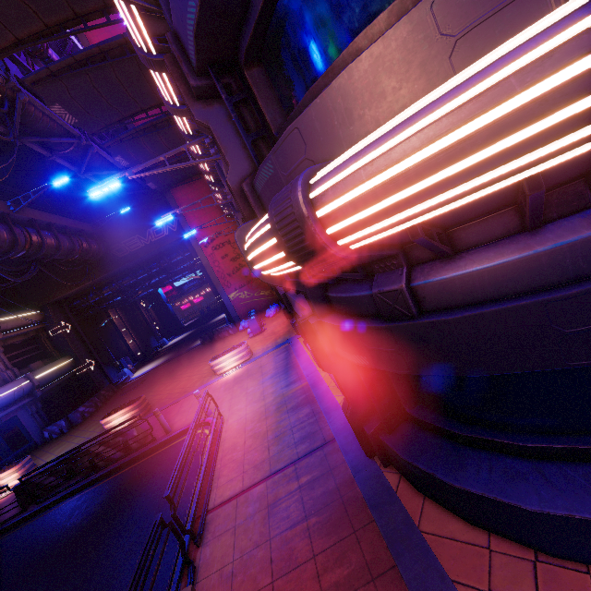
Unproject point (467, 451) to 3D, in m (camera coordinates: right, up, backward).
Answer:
(2.31, -2.09, -3.97)

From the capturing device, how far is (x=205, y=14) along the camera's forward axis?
335 cm

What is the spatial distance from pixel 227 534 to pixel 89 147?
799 inches

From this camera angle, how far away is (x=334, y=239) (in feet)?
8.32

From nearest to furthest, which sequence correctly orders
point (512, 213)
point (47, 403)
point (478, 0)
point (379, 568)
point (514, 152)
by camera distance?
point (514, 152) < point (478, 0) < point (512, 213) < point (379, 568) < point (47, 403)

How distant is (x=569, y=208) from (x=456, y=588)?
13.6 ft

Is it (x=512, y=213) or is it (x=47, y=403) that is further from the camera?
(x=47, y=403)

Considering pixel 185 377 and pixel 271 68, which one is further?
pixel 185 377

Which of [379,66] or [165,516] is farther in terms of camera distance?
[165,516]

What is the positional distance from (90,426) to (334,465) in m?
19.3

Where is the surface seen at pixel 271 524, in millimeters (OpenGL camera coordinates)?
(-426, -4139, -5352)

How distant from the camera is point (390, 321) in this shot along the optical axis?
11.1 feet

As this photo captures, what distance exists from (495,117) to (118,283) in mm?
32037

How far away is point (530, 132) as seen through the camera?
155cm

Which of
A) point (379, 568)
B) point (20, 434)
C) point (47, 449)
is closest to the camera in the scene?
point (379, 568)

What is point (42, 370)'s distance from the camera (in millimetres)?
21844

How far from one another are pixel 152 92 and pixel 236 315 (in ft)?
52.5

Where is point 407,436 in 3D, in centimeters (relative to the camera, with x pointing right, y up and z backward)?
(180, -226, -475)

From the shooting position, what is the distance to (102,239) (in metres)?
24.7

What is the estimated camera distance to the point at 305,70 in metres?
3.44

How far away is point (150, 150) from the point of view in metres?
16.7

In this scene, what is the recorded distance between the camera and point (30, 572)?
25.4ft

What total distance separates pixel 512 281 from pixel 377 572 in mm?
4060
